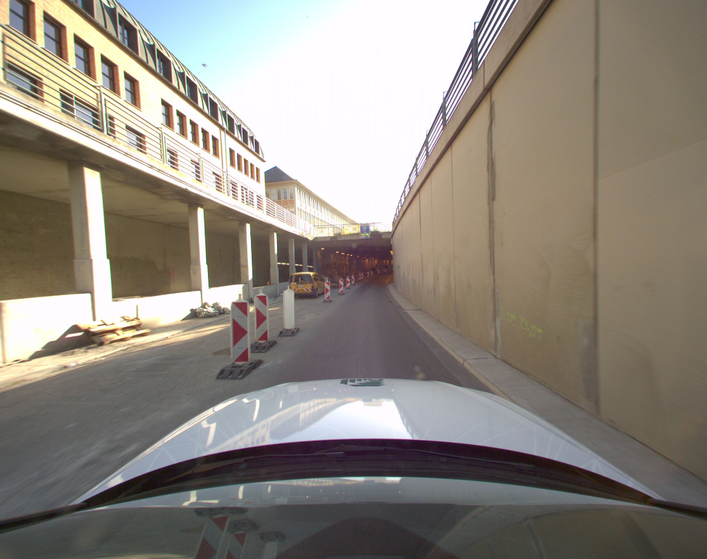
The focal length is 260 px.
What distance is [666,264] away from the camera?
1.94 metres

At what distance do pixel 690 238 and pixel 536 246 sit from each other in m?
1.61

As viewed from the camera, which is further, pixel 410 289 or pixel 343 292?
pixel 343 292

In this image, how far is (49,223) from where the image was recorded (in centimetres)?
955

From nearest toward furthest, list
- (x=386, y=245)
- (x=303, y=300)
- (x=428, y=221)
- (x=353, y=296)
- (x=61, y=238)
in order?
(x=428, y=221)
(x=61, y=238)
(x=303, y=300)
(x=353, y=296)
(x=386, y=245)

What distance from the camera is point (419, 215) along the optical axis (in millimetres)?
10448

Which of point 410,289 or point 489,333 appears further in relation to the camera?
point 410,289

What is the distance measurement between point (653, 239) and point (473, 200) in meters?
3.47

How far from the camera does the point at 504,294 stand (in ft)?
13.9

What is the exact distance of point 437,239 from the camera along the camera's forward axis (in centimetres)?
794

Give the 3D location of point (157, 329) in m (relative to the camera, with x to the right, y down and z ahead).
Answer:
(-6.03, 1.52, 7.94)

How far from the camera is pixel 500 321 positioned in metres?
4.41

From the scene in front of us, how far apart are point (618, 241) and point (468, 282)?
3.45 meters

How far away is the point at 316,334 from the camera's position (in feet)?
23.3

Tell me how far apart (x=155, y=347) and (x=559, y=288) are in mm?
7685

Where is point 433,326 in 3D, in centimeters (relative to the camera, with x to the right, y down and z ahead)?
(208, 134, 736)

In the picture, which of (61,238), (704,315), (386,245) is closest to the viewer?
(704,315)

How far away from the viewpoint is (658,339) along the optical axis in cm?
203

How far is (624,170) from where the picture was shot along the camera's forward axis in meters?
2.23

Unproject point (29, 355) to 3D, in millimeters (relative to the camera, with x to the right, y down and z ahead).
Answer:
(-6434, 1502, 5174)

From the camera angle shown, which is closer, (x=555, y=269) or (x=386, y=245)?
(x=555, y=269)

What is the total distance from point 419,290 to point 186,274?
1438cm

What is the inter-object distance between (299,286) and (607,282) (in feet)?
53.3
